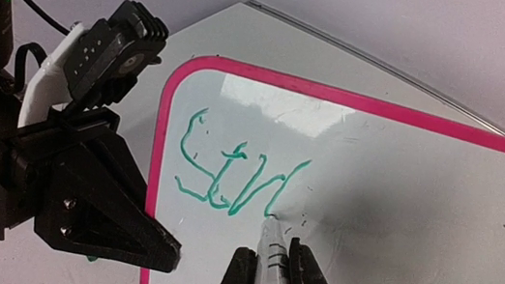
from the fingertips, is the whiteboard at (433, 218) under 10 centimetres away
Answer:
Yes
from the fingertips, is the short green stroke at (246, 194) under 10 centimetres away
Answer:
Yes
